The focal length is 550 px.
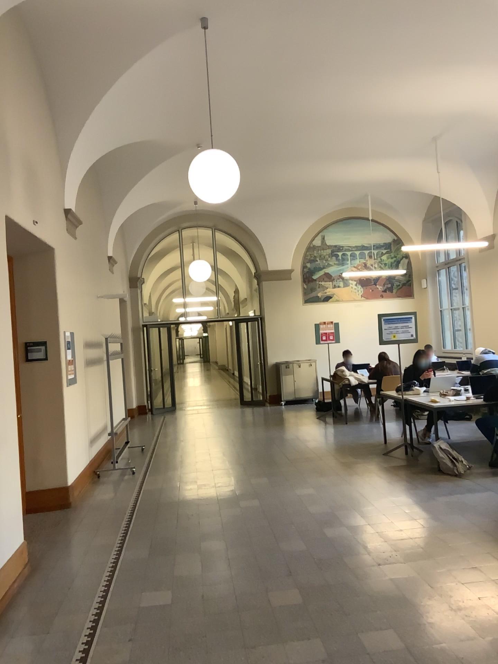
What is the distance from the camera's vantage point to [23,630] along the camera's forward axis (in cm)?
316

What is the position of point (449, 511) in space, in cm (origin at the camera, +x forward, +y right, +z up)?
(470, 171, -158)

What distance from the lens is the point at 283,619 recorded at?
3094 mm

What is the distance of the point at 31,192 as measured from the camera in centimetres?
475

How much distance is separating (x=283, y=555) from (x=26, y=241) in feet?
10.9

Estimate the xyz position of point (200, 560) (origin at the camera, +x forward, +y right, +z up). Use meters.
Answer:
(3.99, -0.35, -1.70)

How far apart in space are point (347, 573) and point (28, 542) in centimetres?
258

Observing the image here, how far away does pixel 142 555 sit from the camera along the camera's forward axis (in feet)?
13.6

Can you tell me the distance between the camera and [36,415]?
4.89m

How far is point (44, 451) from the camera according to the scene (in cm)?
499

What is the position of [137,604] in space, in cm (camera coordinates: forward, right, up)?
(338, -68, -171)

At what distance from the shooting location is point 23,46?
4895mm

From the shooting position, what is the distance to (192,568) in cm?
386

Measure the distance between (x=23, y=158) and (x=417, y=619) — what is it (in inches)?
172

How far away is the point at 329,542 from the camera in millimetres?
4164
